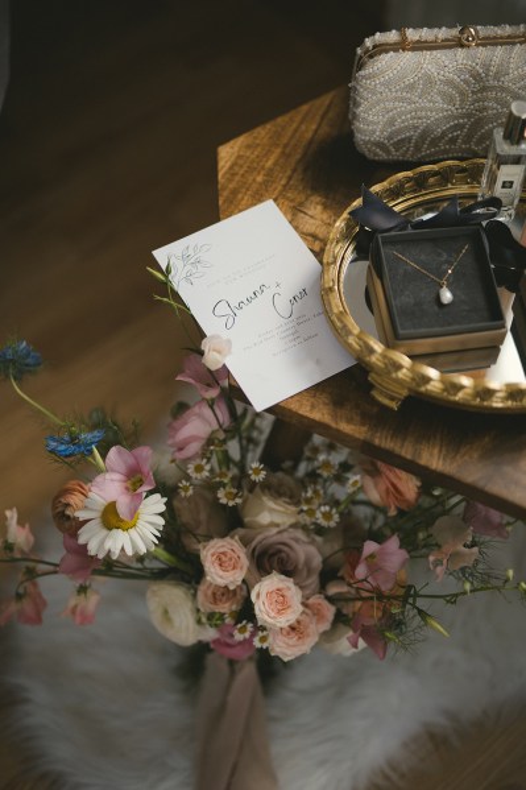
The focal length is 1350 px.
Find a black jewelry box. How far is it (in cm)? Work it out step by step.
Position in the image: (422, 285)
Endpoints: (375, 236), (497, 351)
Span in pixels = sqrt((497 - 375)^2 + (351 - 236)^2) = 168 px
Real span ≈ 12.4 cm
Depth = focal length * real span / span in pixels = 1350 * 12.4 / 168 = 99.6 cm
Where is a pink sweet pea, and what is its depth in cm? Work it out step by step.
Position in the image: (125, 479)
Endpoints: (119, 515), (136, 447)
Span in pixels = sqrt((136 - 119)^2 + (515 - 447)^2) = 70 px
Real span ≈ 5.0 cm
Depth = focal length * real span / span in pixels = 1350 * 5.0 / 70 = 96.4 cm
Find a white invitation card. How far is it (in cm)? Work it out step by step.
Position in the image: (259, 301)
Endpoints: (214, 227), (309, 385)
Span in pixels = sqrt((309 - 214)^2 + (385 - 227)^2) = 184 px
Real span ≈ 14.6 cm
Depth = focal length * real span / span in pixels = 1350 * 14.6 / 184 = 107.1 cm
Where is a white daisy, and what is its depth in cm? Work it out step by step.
Position in the image: (117, 528)
Endpoints: (79, 530), (164, 522)
Span in pixels = sqrt((164 - 79)^2 + (530 - 522)^2) = 85 px
Real span ≈ 6.1 cm
Depth = focal length * real span / span in pixels = 1350 * 6.1 / 85 = 96.9 cm
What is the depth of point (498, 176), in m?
1.05
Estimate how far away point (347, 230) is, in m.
1.06
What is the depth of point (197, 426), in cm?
107.9
